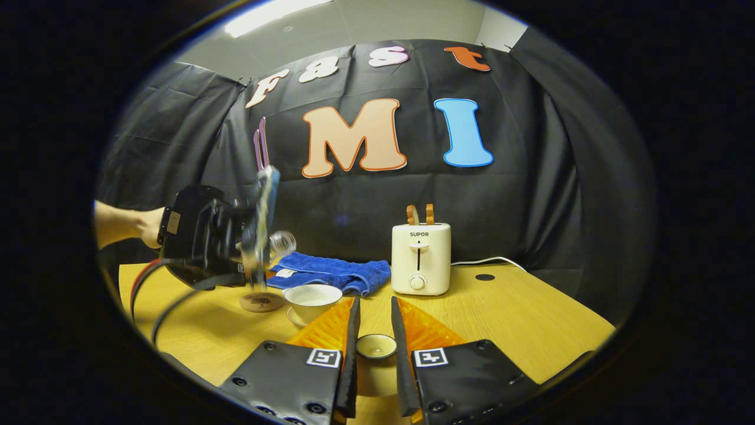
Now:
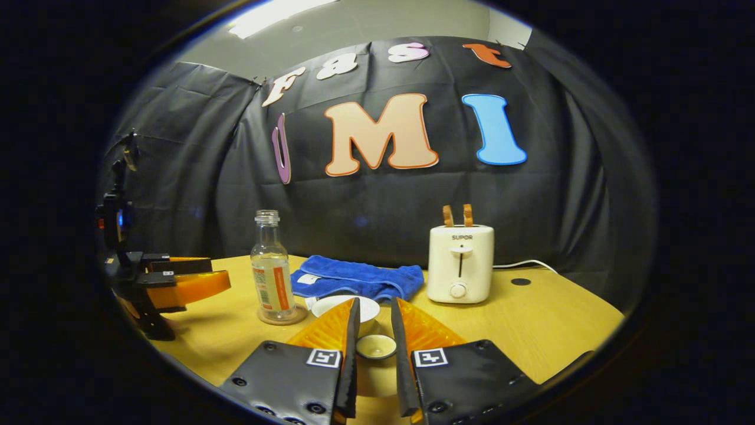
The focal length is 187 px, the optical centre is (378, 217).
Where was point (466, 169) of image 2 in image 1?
[433, 170]
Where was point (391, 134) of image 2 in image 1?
[364, 138]
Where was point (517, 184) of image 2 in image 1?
[483, 185]
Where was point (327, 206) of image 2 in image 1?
[303, 205]
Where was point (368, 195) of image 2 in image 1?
[341, 195]
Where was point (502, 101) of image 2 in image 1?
[474, 105]
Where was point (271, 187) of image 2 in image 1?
[251, 187]
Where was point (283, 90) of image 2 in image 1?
[266, 91]
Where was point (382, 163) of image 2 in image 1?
[354, 165]
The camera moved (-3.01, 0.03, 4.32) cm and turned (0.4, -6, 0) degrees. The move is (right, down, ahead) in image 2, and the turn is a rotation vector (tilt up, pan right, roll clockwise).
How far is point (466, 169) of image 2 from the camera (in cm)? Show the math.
In image 1: (433, 170)
Lens distortion: too large to triangulate
Depth by eye: about 49.1 cm
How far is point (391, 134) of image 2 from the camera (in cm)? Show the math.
In image 1: (364, 138)
Lens distortion: too large to triangulate
Depth by eye: about 55.1 cm
